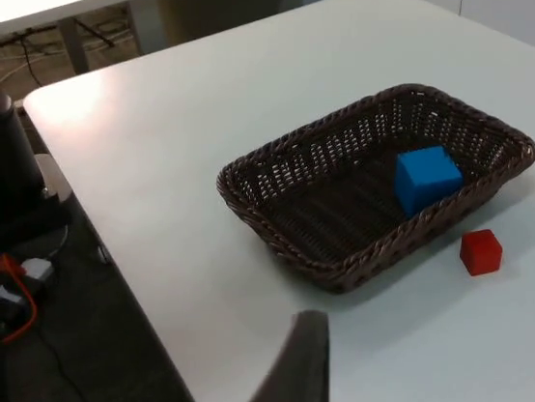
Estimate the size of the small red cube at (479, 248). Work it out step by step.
True span ~ 3.9 cm
Edges: (476, 231), (485, 272)
Span in the image = sqrt((485 - 476)**2 + (272 - 231)**2) = 42 px
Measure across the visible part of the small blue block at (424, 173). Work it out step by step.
True span ~ 6.6 cm
Edges: (395, 191), (451, 159)
Span in the image = sqrt((451 - 395)**2 + (191 - 159)**2) = 64 px
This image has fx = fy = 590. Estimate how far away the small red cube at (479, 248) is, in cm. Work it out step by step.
Depth = focal length * true span / span in the image = 590 * 3.9 / 42 = 54.8 cm
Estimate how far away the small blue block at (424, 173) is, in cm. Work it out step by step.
Depth = focal length * true span / span in the image = 590 * 6.6 / 64 = 60.8 cm
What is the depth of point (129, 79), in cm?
87.8
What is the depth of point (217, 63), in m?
0.91
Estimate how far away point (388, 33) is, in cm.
96.6
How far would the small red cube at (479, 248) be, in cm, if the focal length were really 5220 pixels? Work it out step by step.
Depth = focal length * true span / span in the image = 5220 * 3.9 / 42 = 484.7 cm
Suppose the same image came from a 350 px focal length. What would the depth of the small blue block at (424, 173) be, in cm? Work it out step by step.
Depth = focal length * true span / span in the image = 350 * 6.6 / 64 = 36.1 cm
